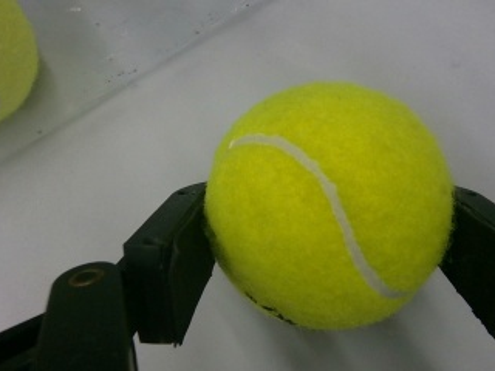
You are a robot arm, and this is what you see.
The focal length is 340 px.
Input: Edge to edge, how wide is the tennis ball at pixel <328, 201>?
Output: 5.7 cm.
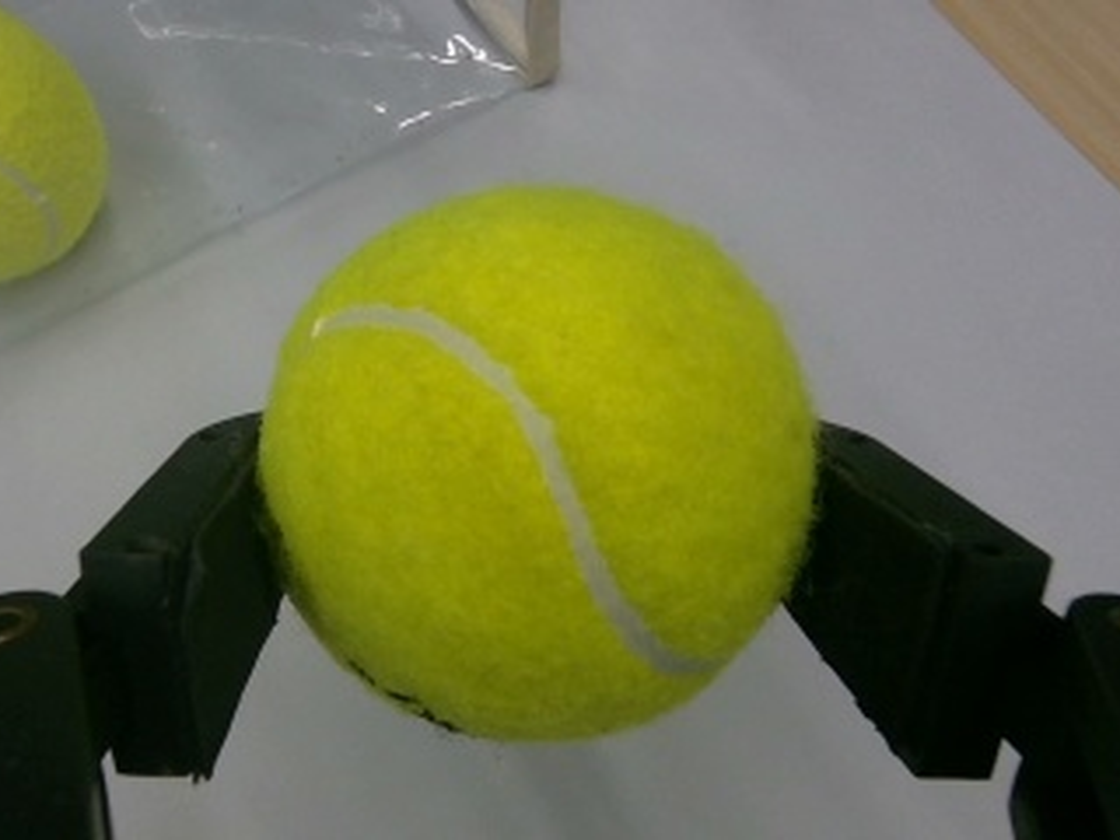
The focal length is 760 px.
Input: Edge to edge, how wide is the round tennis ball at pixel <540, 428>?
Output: 5.7 cm.
